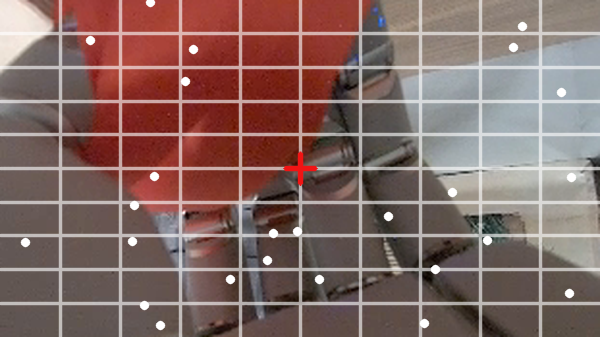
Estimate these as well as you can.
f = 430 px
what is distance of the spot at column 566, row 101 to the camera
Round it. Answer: about 0.55 m
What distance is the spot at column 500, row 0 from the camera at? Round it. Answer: about 0.43 m
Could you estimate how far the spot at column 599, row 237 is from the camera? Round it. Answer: about 0.54 m
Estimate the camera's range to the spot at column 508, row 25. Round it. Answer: about 0.49 m
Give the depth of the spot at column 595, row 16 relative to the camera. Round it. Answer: about 0.49 m
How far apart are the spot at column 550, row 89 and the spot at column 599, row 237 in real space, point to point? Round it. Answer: about 0.16 m
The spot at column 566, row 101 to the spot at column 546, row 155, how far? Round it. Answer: about 0.06 m
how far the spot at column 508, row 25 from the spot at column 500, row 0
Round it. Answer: about 0.07 m
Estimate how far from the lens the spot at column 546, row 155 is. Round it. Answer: about 0.56 m
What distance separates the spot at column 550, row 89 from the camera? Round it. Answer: about 0.56 m
